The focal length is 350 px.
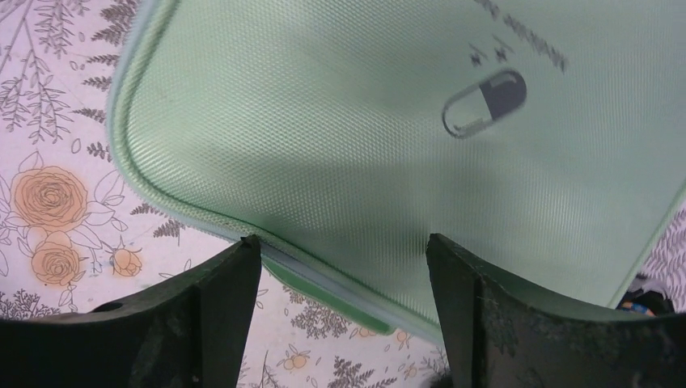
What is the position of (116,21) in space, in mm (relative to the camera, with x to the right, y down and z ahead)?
(-133, -103, 201)

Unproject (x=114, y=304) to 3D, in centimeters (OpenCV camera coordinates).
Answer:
(-5.2, 2.4, 7.8)

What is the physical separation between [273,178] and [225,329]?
57mm

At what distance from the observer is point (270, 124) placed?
0.131 meters

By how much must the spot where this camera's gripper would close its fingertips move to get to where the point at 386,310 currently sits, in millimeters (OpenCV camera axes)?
(18, 31, 3)

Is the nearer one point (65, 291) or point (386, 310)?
point (386, 310)

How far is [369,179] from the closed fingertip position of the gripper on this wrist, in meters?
0.029

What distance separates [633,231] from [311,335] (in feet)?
0.674

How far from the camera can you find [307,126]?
0.437 feet

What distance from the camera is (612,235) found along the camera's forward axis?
0.559ft

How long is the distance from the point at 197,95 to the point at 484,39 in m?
0.114

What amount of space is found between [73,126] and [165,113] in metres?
0.122

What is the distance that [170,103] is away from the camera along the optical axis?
0.129 metres

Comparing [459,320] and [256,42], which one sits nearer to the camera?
[459,320]

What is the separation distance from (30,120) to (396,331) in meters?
0.275

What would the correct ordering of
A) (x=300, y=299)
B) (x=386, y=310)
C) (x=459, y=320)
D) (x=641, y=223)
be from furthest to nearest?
(x=300, y=299) → (x=641, y=223) → (x=386, y=310) → (x=459, y=320)

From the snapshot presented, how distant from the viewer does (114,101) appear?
0.126 m

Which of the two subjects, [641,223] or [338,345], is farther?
[338,345]

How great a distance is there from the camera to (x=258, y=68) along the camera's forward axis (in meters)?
0.128

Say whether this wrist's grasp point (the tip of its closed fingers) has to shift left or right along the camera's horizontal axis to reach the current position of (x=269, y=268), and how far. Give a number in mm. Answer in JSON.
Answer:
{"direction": "left", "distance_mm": 32}

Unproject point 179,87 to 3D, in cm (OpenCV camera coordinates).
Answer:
(-6.1, -4.1, 12.8)

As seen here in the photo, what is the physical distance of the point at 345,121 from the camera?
135 mm

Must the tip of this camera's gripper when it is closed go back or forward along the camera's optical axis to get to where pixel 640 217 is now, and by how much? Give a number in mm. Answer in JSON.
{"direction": "forward", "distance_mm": 22}

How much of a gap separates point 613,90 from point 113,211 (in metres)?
0.278

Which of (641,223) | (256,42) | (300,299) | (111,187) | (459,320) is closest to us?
(459,320)

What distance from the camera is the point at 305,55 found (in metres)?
0.129

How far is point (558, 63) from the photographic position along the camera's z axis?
0.484ft
